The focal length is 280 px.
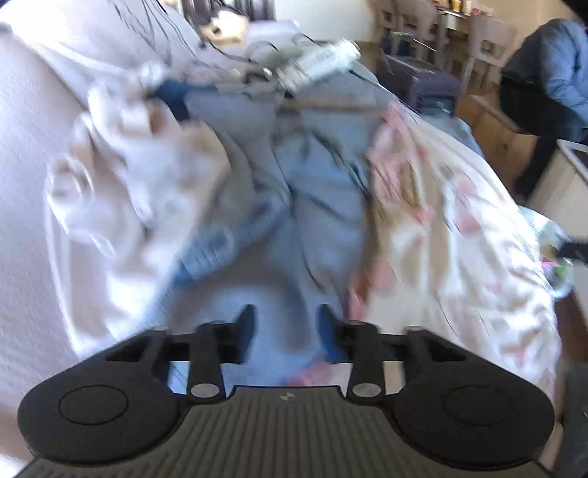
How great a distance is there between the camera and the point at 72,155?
0.645 feet

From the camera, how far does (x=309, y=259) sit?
264mm

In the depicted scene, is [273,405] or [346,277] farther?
[346,277]

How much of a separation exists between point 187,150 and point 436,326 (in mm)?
281

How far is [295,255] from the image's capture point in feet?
0.905

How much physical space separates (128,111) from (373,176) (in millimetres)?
310

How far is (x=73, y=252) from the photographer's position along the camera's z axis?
20.8 centimetres

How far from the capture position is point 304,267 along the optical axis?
0.863 ft

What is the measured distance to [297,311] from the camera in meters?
0.241

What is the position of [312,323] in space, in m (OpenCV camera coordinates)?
(0.023, 0.067, 0.233)

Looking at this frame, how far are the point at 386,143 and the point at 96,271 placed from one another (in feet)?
1.271

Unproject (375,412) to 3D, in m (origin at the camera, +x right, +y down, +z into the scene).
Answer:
(0.020, 0.037, 0.051)

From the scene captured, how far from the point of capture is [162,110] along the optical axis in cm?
29.9

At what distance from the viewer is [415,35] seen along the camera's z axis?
1.754 m

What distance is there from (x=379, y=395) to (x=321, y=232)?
8.92 inches

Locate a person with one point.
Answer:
[551, 74]

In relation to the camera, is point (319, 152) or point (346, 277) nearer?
point (346, 277)

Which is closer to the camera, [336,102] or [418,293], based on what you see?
[418,293]
